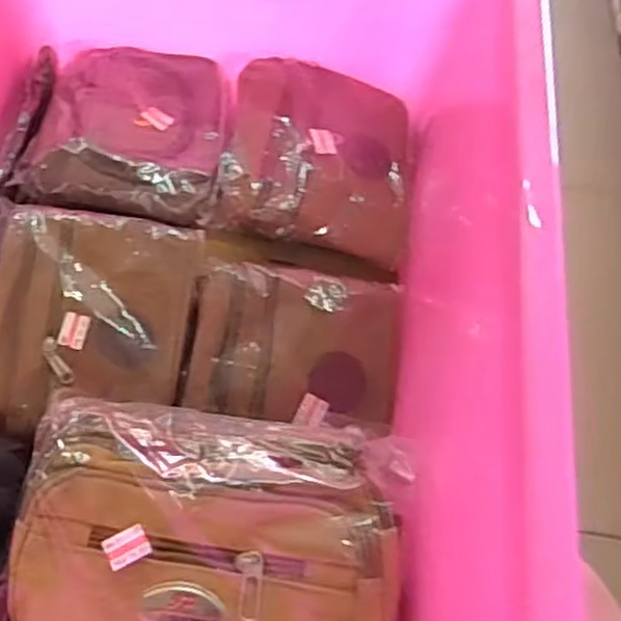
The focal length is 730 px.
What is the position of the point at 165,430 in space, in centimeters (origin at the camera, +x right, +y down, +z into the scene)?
(-8.9, 7.1, 42.5)

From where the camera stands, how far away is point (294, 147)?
556mm

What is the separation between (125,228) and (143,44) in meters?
0.214

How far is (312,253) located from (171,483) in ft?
0.743

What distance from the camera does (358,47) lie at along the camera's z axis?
610 millimetres

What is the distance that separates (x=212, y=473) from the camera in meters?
0.405

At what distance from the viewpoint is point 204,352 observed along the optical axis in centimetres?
49.4

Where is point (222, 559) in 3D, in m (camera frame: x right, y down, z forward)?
(-0.051, 0.135, 0.394)

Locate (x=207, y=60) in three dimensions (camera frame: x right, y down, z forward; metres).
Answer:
(-0.091, -0.210, 0.607)

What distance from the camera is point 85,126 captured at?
544 millimetres

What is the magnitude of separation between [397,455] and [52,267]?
0.257 meters

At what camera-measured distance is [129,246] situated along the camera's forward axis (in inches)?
19.83

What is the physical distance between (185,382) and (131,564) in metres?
0.139

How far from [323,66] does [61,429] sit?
0.383 m

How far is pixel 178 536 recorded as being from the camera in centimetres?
39.6

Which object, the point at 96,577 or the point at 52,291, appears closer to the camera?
the point at 96,577

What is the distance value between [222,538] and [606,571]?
3.089 ft

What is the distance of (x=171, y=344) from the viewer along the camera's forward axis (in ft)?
1.630

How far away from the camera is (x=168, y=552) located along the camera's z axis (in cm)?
39.7

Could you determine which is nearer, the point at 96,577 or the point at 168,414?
the point at 96,577
